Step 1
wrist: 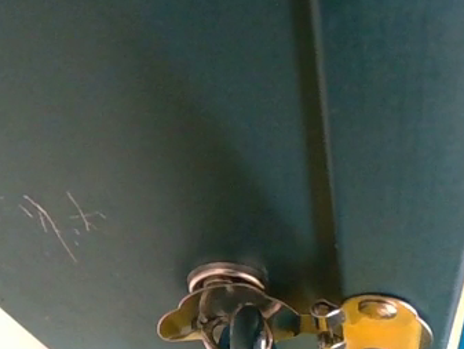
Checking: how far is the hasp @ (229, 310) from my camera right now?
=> Around 7.6 centimeters.
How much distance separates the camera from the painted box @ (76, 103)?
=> Around 5.9 centimeters.
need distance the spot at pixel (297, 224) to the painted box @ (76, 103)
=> Around 2.9 centimeters.
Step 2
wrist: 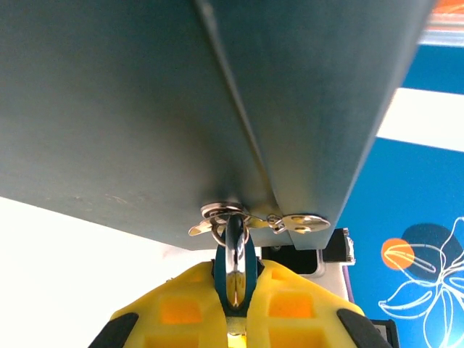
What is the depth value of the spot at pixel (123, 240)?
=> Around 17.2 centimeters.
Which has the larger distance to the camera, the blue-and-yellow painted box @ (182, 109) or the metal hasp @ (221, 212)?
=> The metal hasp.
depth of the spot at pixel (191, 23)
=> Around 2.9 centimeters.
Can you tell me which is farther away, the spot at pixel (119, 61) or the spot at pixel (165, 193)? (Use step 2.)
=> The spot at pixel (165, 193).
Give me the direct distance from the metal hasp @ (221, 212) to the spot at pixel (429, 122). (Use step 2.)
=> Around 65.3 centimeters.
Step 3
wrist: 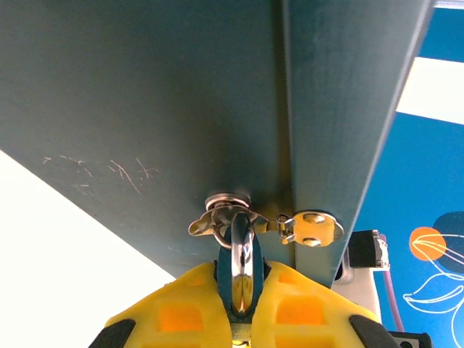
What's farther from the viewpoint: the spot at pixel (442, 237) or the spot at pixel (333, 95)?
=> The spot at pixel (442, 237).
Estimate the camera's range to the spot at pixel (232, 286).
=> Around 7.1 centimeters.
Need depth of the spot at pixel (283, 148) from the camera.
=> Around 6.6 centimeters.
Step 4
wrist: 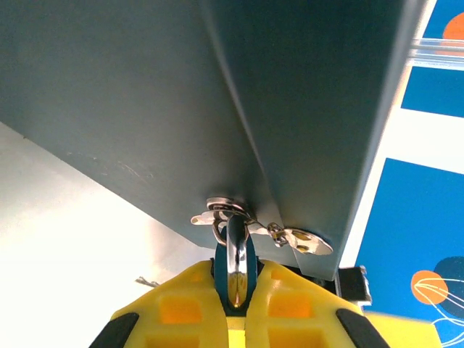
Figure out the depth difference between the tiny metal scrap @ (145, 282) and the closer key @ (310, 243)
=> Around 7.1 centimeters.
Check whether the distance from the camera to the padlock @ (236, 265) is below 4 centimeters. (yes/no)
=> No.
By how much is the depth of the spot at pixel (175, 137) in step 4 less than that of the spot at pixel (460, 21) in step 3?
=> 49.8 centimeters.
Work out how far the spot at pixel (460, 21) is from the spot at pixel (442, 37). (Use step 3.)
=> Around 3.8 centimeters.
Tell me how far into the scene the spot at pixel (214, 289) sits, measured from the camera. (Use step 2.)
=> Around 7.3 centimeters.
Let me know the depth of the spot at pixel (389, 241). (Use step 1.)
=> Around 6.4 centimeters.
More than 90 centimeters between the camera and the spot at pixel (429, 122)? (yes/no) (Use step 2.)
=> No.
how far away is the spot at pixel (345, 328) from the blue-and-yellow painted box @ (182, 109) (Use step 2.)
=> Around 5.2 centimeters.
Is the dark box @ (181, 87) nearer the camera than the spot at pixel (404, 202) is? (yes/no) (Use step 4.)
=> Yes.
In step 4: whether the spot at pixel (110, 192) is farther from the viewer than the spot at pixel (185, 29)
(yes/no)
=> Yes.
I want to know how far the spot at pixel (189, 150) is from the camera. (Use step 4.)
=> Around 6.2 centimeters.
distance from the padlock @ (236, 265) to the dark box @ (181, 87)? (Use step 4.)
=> Around 4.4 centimeters.
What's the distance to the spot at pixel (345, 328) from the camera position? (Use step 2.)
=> Around 5.6 centimeters.
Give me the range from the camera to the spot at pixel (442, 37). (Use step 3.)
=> Around 56.5 centimeters.
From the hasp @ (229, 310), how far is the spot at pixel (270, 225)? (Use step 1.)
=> Around 1.6 centimeters.
